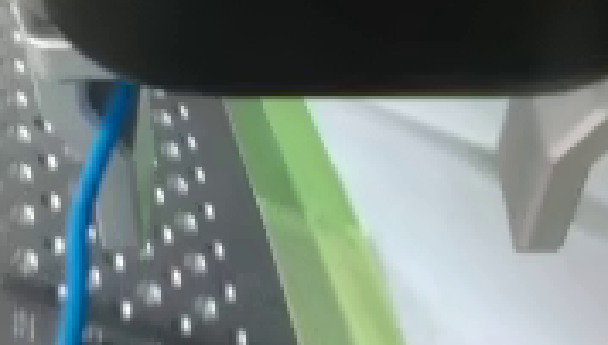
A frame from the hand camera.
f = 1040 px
[request] camera to the point at (415, 227) distance pls
I need it in meters.
[reply] About 0.45 meters.
[request] is the point at (493, 182) further away than 0.32 meters from cam
[reply] Yep.
[request] What is the distance between the point at (230, 319) and the point at (415, 227), measured point to point, in meters?
[reply] About 0.14 meters.
